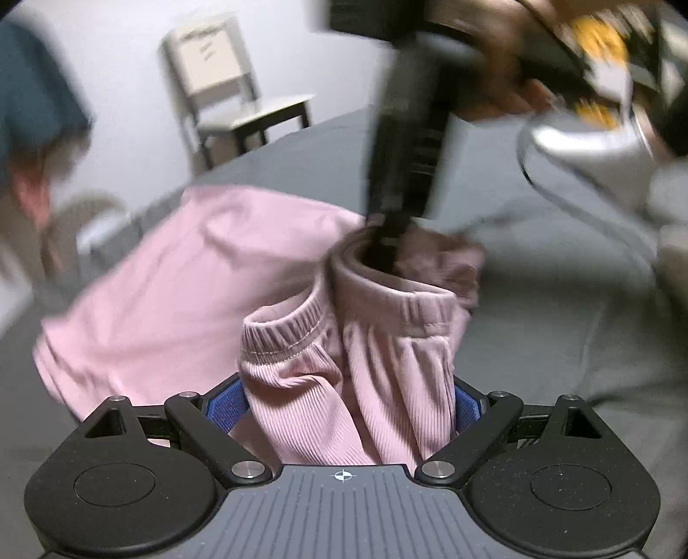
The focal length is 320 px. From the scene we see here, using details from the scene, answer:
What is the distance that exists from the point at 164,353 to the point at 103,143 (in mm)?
1435

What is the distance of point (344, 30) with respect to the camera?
0.634ft

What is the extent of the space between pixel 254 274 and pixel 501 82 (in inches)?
9.43

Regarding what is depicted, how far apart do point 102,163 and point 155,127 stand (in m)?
0.301

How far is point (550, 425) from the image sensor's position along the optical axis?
72 mm

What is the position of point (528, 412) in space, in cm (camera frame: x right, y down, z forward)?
(5.9, 4.1, 8.5)

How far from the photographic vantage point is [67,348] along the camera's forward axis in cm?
22.9

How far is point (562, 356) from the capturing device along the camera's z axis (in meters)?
0.179

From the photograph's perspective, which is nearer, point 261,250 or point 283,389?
point 283,389

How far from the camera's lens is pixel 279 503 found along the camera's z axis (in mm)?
49

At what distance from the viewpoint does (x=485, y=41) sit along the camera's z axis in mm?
132

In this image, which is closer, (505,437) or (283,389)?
(505,437)

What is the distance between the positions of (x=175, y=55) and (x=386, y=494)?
1667mm

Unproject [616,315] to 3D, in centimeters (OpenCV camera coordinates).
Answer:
(22.3, 2.5, 19.4)

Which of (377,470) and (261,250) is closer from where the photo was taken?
(377,470)

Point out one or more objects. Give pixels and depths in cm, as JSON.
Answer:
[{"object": "grey bed", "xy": [582, 310], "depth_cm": 20.4}, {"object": "chair", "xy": [239, 94], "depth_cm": 143.3}]

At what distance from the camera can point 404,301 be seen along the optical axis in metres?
0.136

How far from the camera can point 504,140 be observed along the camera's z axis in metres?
0.484
